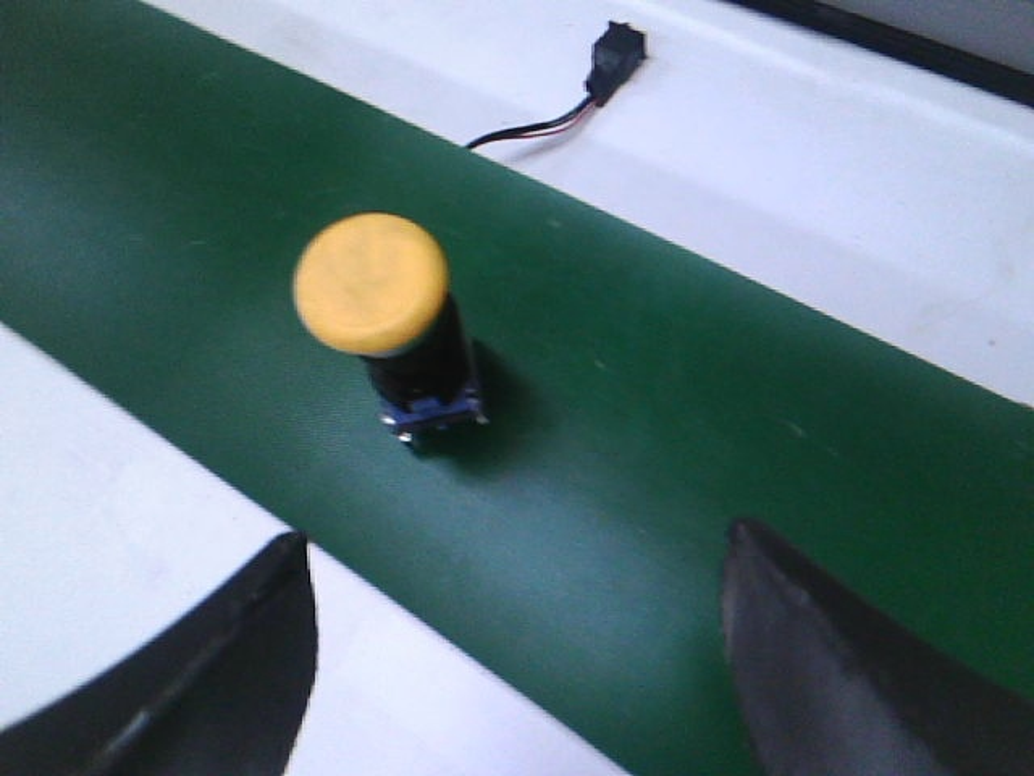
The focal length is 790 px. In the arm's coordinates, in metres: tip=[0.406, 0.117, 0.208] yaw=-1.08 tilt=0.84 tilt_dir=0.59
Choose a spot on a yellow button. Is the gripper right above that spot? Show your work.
Yellow button: pixel (372, 275)
Spot straight below the gripper: (579, 678)
Offset right in the image: about -0.033 m
Offset up in the image: about 0.066 m
Image right, in the arm's axes = (cos(yaw), sin(yaw)) = (cos(-1.08), sin(-1.08)) = (0.471, -0.882)
Image up, in the arm's axes = (-sin(yaw), cos(yaw)) = (0.882, 0.471)
Move = offset right * image right + offset up * image up = -0.033 * (0.471, -0.882) + 0.066 * (0.882, 0.471) = (0.043, 0.060) m
Target = tip + move = (0.406, 0.117) + (0.043, 0.060) = (0.449, 0.177) m
Length of the move = sqrt(0.043^2 + 0.060^2) = 0.074 m
Lined up (within 0.02 m)? 0.074 >= 0.02, so no
